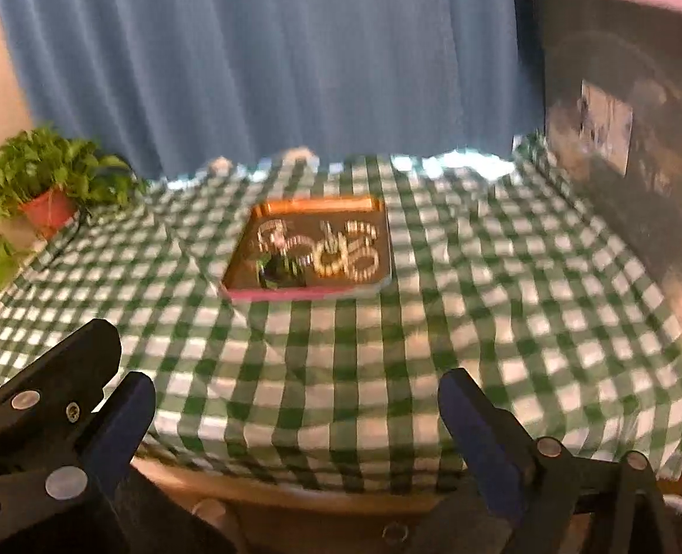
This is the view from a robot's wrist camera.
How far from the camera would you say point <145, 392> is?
About 95 mm
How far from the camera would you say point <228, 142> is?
About 806 mm
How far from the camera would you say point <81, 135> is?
About 717 mm
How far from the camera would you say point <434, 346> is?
About 413 mm
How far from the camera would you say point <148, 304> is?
About 515 mm
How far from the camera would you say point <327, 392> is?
About 385 mm
